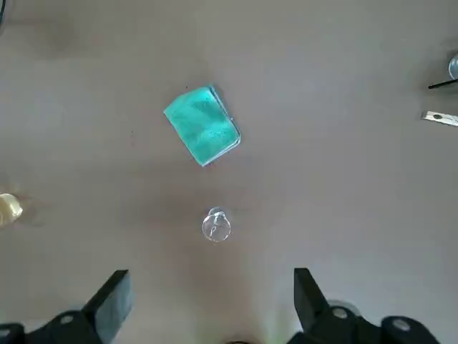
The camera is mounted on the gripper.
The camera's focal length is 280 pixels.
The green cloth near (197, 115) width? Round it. The true width of the green cloth near (197, 115) is 4 in.
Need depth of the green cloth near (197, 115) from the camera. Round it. The camera sees the green cloth near (197, 115) at a depth of 23 in.
